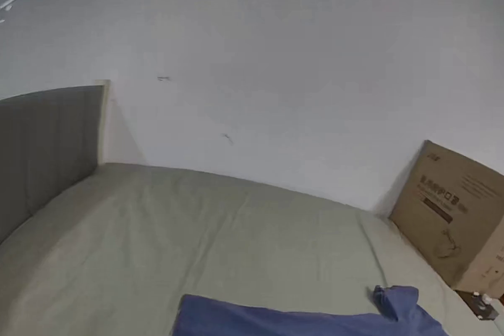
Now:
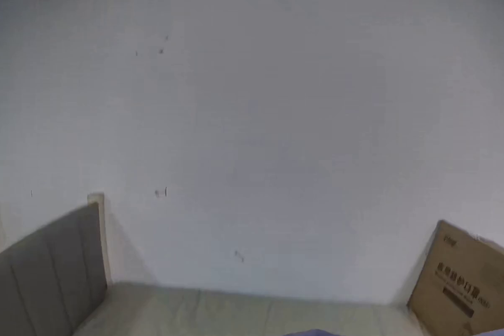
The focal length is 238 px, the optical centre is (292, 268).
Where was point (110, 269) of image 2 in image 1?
[103, 150]
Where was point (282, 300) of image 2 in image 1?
[265, 188]
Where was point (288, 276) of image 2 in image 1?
[273, 165]
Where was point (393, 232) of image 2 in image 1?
[380, 140]
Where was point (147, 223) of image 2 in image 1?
[143, 104]
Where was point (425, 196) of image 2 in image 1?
[414, 114]
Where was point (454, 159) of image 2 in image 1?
[445, 89]
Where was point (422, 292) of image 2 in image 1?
[404, 204]
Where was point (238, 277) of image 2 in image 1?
[224, 161]
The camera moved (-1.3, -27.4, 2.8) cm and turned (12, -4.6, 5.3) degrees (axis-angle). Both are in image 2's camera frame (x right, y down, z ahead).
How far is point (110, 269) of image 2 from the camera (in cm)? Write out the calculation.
Match in image 1: (103, 150)
Lens distortion: too large to triangulate
Depth by eye ≈ 89.7 cm
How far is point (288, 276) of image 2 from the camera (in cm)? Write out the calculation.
Match in image 1: (273, 165)
Lens distortion: too large to triangulate
Depth by eye ≈ 106.9 cm
